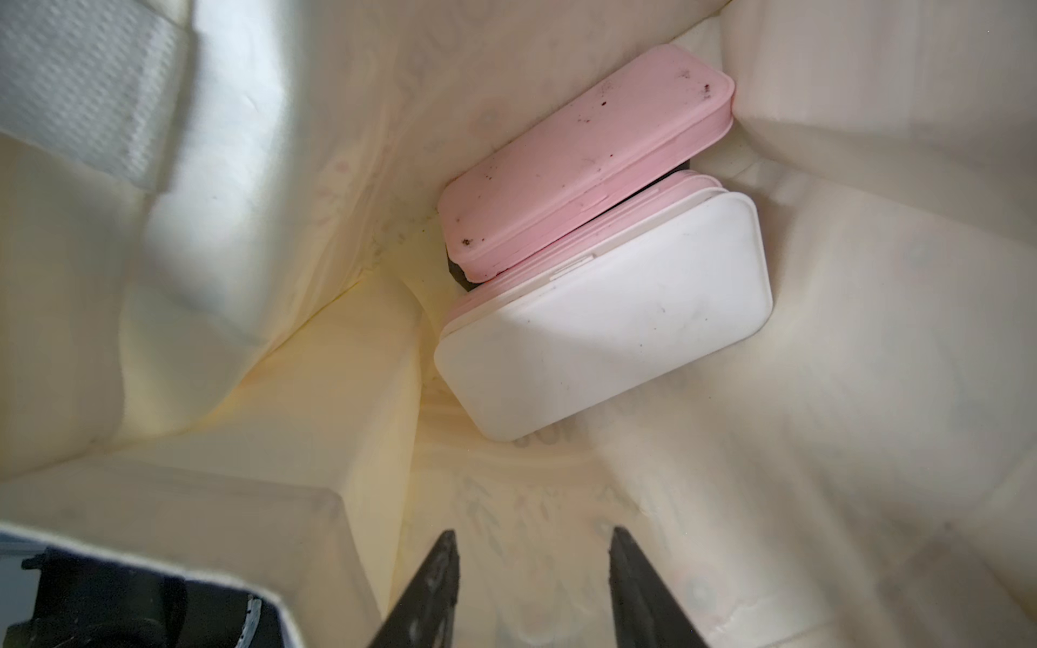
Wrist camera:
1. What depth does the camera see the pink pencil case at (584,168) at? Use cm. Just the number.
22.5
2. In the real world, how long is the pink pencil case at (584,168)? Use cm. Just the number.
19.3
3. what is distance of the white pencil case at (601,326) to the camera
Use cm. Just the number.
21.9
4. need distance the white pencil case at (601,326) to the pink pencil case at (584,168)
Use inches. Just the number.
3.6
